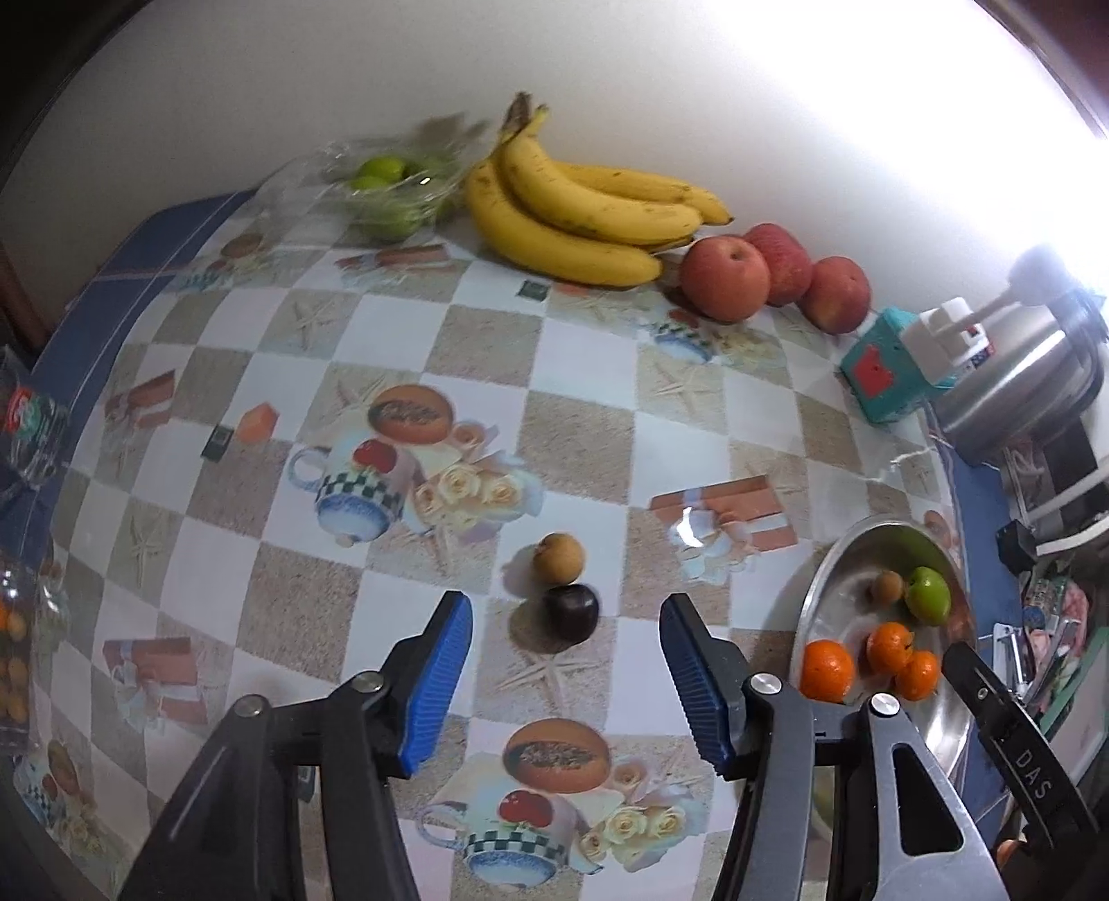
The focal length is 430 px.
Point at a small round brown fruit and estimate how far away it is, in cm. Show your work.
Location: (560, 555)
Opposite edges: (559, 533), (559, 585)
Span in pixels = 585 - 533 = 52 px
Physical span ≈ 2.5 cm
Distance = focal length × physical span / span in pixels = 430 × 2.5 / 52 = 20.7 cm
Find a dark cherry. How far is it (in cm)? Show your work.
Location: (572, 608)
Opposite edges: (548, 620), (598, 605)
Span in pixels = √((598 - 548)² + (620 - 605)²) = 52 px
Physical span ≈ 2.4 cm
Distance = focal length × physical span / span in pixels = 430 × 2.4 / 52 = 19.8 cm
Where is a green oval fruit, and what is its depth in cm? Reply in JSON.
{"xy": [382, 167], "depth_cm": 29.7}
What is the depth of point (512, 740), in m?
0.180
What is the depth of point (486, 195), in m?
0.269
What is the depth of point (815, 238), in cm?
33.9
